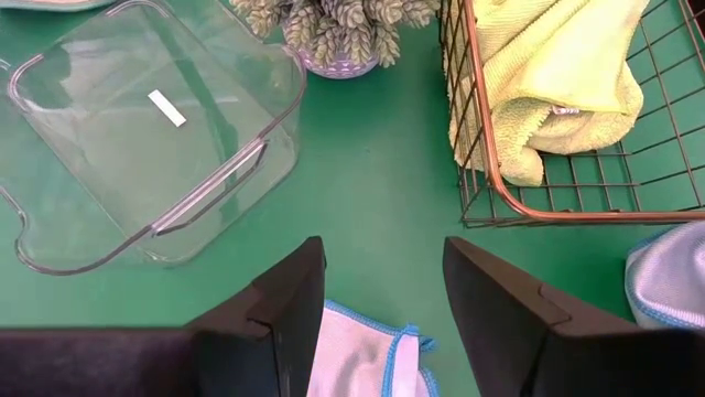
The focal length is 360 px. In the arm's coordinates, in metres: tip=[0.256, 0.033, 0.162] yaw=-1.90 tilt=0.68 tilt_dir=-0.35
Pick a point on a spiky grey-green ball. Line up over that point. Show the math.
Spiky grey-green ball: pixel (329, 27)
Spot straight below the gripper: (362, 295)
Gap right in the picture ≈ -0.025 m
Gap up in the picture ≈ 0.163 m
Picture right, in the arm's axes = (cos(yaw), sin(yaw)) = (cos(-1.90), sin(-1.90)) = (-0.323, -0.946)
Picture up, in the arm's axes = (-sin(yaw), cos(yaw)) = (0.946, -0.323)
Move = gap right × picture right + gap up × picture up = -0.025 × (-0.323, -0.946) + 0.163 × (0.946, -0.323) = (0.162, -0.029) m
Goal = tip + move = (0.256, 0.033) + (0.162, -0.029) = (0.418, 0.004) m
Distance to move = √(0.162² + (-0.029)²) = 0.165 m
Lined up before moving (within 0.02 m)? 0.165 ≥ 0.02, so no
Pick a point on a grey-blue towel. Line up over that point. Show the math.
Grey-blue towel: pixel (671, 276)
Spot straight below the gripper: (362, 295)
Gap right in the picture ≈ 0.188 m
Gap up in the picture ≈ 0.009 m
Picture right, in the arm's axes = (cos(yaw), sin(yaw)) = (cos(-1.90), sin(-1.90)) = (-0.323, -0.946)
Picture up, in the arm's axes = (-sin(yaw), cos(yaw)) = (0.946, -0.323)
Move = gap right × picture right + gap up × picture up = 0.188 × (-0.323, -0.946) + 0.009 × (0.946, -0.323) = (-0.052, -0.181) m
Goal = tip + move = (0.256, 0.033) + (-0.052, -0.181) = (0.204, -0.148) m
Distance to move = √((-0.052)² + (-0.181)²) = 0.188 m
Lined up before moving (within 0.02 m)? 0.188 ≥ 0.02, so no
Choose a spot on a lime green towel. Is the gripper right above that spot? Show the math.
Lime green towel: pixel (552, 76)
Spot straight below the gripper: (362, 295)
Gap right in the picture ≈ 0.112 m
Gap up in the picture ≈ 0.124 m
Picture right, in the arm's axes = (cos(yaw), sin(yaw)) = (cos(-1.90), sin(-1.90)) = (-0.323, -0.946)
Picture up, in the arm's axes = (-sin(yaw), cos(yaw)) = (0.946, -0.323)
Move = gap right × picture right + gap up × picture up = 0.112 × (-0.323, -0.946) + 0.124 × (0.946, -0.323) = (0.081, -0.146) m
Goal = tip + move = (0.256, 0.033) + (0.081, -0.146) = (0.337, -0.113) m
Distance to move = √(0.081² + (-0.146)²) = 0.167 m
Lined up (within 0.02 m)? 0.167 ≥ 0.02, so no
